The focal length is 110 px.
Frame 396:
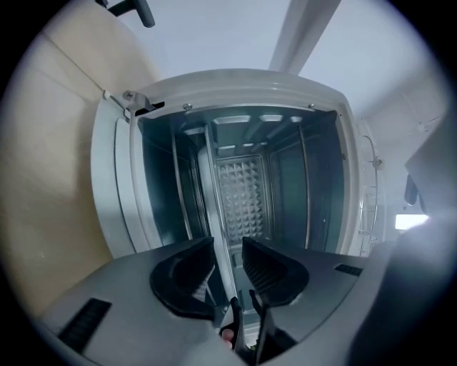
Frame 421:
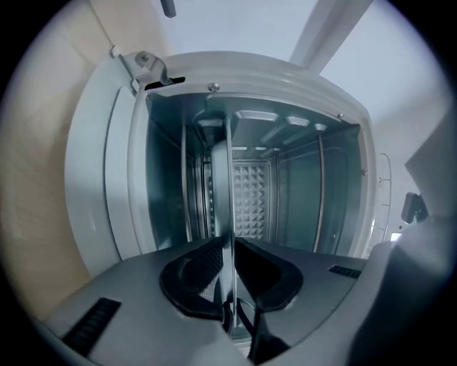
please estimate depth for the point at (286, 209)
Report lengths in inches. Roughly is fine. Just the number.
10
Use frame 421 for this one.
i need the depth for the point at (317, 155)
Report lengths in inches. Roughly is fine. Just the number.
6
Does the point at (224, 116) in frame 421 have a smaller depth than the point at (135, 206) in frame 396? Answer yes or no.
No.
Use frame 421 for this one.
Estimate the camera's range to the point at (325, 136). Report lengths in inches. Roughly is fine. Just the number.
5
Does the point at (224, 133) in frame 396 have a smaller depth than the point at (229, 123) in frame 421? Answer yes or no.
No.
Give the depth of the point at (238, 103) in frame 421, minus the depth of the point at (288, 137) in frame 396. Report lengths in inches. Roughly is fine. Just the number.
-4
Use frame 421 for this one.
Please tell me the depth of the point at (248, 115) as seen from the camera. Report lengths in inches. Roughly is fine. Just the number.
4
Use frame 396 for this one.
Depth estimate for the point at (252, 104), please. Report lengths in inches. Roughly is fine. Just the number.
3
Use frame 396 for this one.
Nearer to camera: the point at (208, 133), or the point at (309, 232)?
point at (208, 133)
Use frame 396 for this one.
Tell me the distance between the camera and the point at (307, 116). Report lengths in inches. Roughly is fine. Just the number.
4
